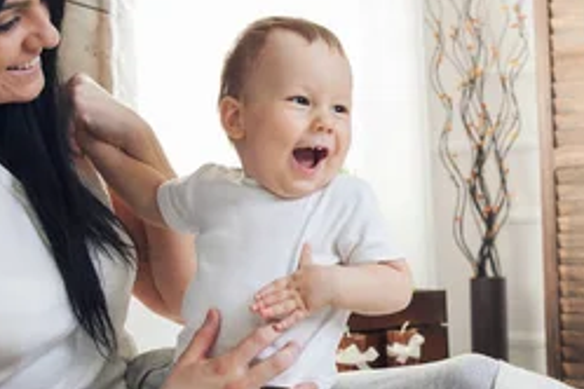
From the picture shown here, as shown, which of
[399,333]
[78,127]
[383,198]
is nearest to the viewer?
[78,127]

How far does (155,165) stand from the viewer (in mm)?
1883

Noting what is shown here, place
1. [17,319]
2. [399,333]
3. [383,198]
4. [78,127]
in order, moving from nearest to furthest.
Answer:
[17,319] < [78,127] < [399,333] < [383,198]

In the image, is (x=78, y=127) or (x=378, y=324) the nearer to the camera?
(x=78, y=127)

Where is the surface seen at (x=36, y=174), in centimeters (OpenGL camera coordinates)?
(-29, 2, -164)

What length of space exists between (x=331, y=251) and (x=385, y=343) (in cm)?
189

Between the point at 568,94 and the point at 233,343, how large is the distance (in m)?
2.88

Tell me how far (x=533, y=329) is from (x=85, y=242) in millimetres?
3510

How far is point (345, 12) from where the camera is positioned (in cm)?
465

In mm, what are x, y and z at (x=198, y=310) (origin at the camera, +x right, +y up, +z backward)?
(-107, -133, -1632)

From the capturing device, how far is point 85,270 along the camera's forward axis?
1590 millimetres

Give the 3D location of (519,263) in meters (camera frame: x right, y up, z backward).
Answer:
(0.80, -0.24, -4.98)

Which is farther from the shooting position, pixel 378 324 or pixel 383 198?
pixel 383 198

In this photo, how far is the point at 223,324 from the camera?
1604 mm

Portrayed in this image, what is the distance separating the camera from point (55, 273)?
157cm

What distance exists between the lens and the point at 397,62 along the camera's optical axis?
4.76 m

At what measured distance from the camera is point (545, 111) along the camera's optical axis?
4.35m

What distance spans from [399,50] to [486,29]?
1.47ft

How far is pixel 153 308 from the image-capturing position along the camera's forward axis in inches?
77.4

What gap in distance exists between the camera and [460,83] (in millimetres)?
5004

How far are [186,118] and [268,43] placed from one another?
6.94 ft

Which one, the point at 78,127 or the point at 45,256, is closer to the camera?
the point at 45,256

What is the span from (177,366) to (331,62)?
0.39m
